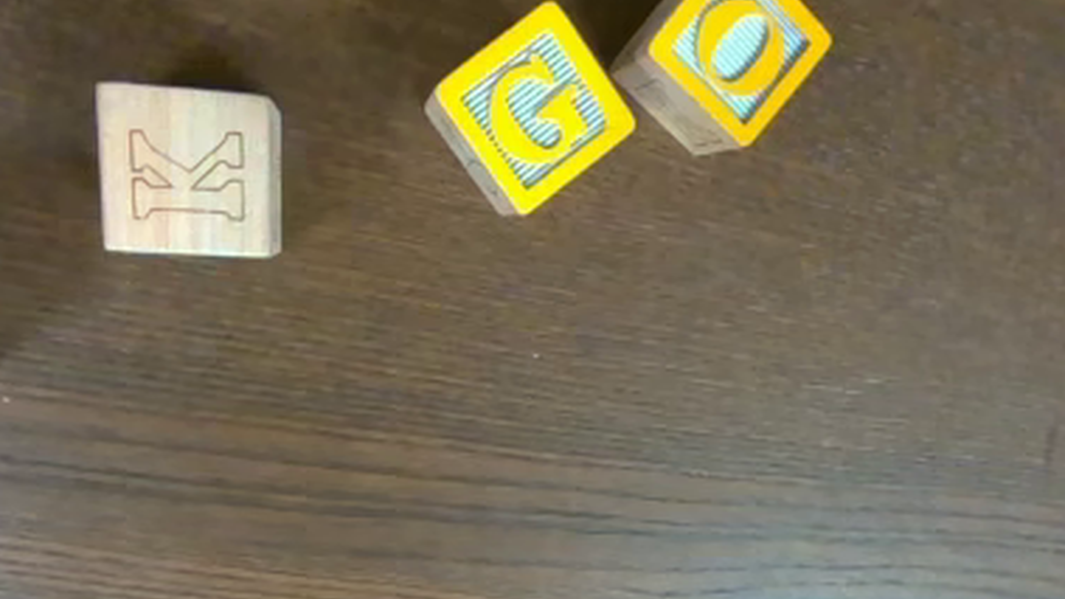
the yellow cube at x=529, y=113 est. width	1.3 inches
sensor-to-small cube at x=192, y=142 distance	6.7 inches
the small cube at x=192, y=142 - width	1.2 inches
